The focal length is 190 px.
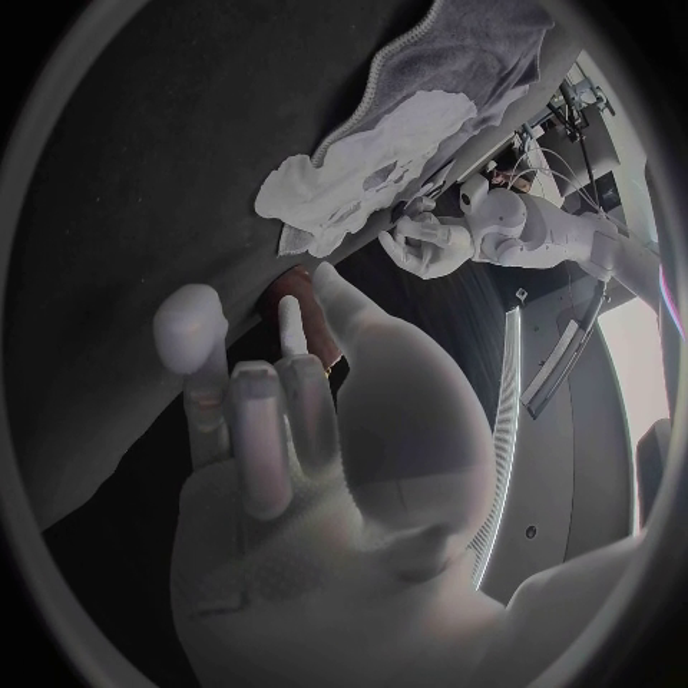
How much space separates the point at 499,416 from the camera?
131.1 cm

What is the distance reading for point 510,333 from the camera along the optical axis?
1.66m

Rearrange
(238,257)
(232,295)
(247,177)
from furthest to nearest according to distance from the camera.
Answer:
(232,295) → (238,257) → (247,177)

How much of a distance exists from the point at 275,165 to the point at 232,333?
21.8 centimetres

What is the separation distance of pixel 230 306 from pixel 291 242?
0.276ft

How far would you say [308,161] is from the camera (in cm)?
9.4

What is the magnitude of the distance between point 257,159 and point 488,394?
1930 mm

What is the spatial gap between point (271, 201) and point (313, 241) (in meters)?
0.10

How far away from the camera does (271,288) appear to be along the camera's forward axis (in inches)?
8.75

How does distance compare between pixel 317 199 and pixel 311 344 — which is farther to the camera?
pixel 311 344

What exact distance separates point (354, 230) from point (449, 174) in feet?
1.17

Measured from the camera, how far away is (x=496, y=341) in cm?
156.0

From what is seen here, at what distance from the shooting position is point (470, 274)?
1.51 metres

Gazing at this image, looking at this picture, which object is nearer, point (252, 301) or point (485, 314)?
point (252, 301)

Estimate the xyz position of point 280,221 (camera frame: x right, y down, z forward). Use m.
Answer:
(-0.045, -0.075, 0.134)

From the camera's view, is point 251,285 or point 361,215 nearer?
point 251,285

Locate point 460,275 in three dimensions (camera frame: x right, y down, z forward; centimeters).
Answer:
(105.0, -46.2, 143.1)

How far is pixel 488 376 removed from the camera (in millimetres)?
1414

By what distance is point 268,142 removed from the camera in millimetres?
69

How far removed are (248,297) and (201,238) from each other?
12.1cm

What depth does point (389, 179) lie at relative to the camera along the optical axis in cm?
19.4

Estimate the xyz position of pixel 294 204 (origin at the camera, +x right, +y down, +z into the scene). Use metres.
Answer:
(-0.031, -0.077, 0.119)

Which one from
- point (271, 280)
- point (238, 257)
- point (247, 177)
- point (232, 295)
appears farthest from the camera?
point (271, 280)
